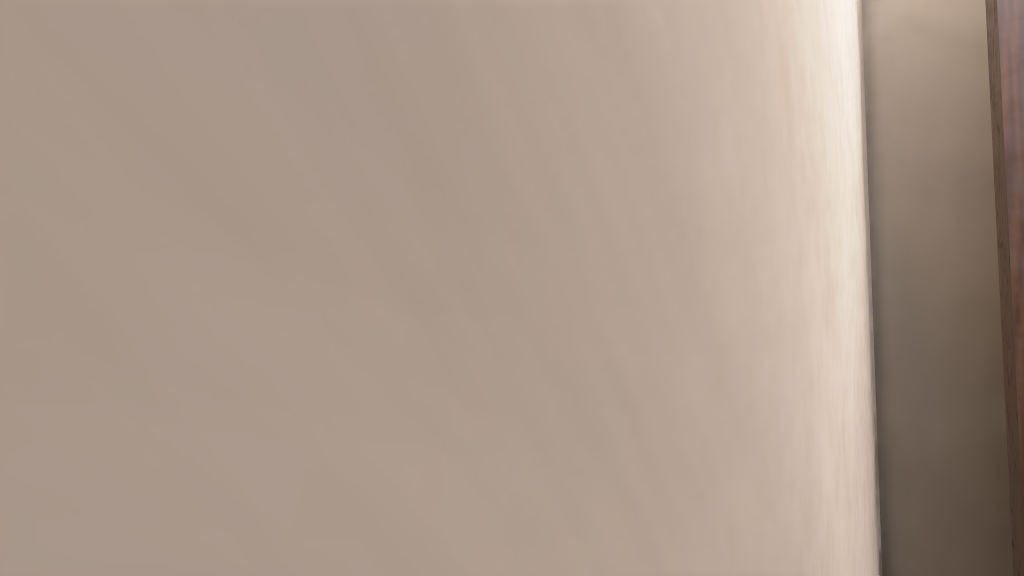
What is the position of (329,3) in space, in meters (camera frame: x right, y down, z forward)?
(-0.023, -0.035, 0.069)

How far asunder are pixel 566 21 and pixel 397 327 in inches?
3.20

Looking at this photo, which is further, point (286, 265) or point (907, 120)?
point (907, 120)

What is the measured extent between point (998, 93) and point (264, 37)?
159.1 cm

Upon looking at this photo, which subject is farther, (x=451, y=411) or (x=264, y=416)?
(x=451, y=411)

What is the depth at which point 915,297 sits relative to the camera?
1.575 m

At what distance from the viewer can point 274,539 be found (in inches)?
2.40

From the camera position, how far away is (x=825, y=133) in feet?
1.973

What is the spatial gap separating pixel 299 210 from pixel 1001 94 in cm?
155.3

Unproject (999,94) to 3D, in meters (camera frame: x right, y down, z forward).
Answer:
(1.025, -0.407, 1.176)

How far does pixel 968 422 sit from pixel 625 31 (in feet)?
6.071

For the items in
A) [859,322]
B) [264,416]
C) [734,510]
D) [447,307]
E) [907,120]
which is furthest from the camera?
[907,120]

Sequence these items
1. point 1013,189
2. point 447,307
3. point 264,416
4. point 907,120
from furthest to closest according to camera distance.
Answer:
point 907,120 > point 1013,189 > point 447,307 > point 264,416

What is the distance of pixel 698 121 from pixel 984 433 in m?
1.794

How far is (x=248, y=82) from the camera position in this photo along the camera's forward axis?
60mm

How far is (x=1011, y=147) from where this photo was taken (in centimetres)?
114.0

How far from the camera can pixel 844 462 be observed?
66.7 centimetres

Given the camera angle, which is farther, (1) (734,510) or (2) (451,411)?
(1) (734,510)

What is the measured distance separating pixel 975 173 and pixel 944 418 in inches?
26.38

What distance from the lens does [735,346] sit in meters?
0.237

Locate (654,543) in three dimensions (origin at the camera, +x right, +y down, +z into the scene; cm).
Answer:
(3.9, 7.0, 15.3)

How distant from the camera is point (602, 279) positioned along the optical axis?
131 mm

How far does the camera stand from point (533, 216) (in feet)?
0.351
